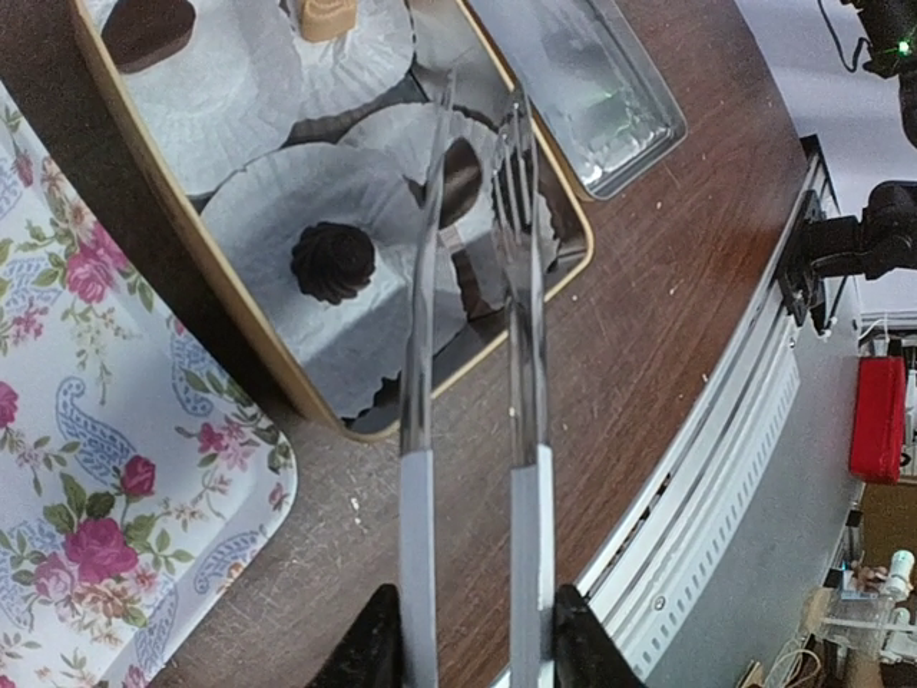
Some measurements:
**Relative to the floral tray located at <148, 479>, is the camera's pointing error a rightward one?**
yes

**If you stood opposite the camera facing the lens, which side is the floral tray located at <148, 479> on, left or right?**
right

